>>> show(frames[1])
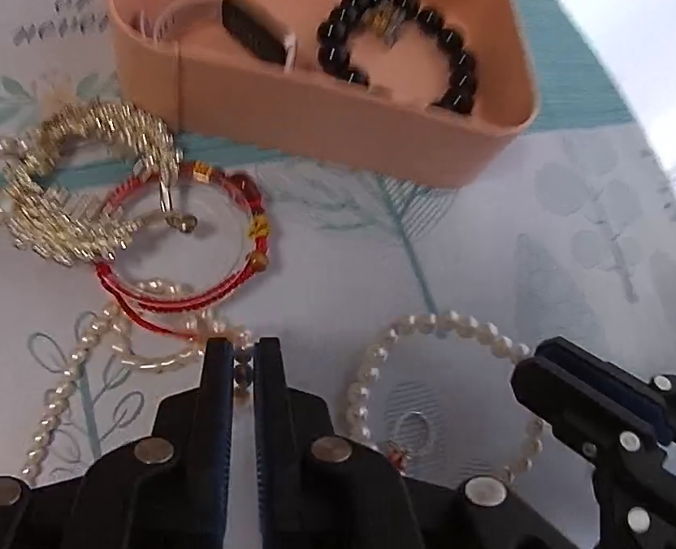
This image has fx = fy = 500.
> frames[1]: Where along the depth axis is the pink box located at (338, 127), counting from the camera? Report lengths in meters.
0.178
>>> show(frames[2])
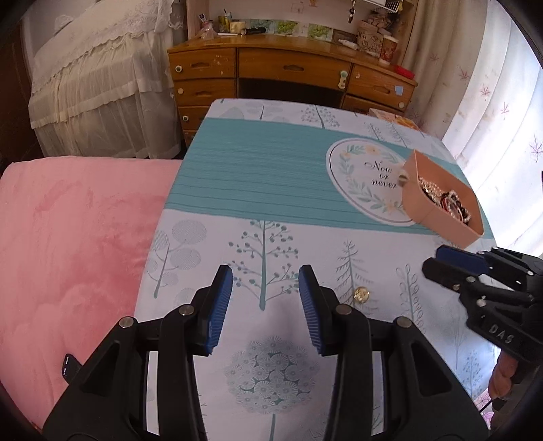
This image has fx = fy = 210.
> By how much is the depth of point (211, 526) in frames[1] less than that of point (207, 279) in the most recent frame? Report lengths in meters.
0.140
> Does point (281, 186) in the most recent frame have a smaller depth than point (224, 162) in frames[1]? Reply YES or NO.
NO
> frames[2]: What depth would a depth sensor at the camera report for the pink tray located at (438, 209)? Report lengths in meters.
0.225
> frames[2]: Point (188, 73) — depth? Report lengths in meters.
0.769
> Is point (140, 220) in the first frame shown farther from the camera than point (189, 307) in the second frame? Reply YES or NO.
YES
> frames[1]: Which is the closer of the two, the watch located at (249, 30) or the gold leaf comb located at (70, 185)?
gold leaf comb
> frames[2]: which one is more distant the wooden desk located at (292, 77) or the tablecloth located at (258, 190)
wooden desk
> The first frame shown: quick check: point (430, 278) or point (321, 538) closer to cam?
point (321, 538)
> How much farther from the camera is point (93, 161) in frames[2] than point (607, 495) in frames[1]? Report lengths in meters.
0.373
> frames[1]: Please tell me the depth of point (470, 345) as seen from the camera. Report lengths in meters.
0.194
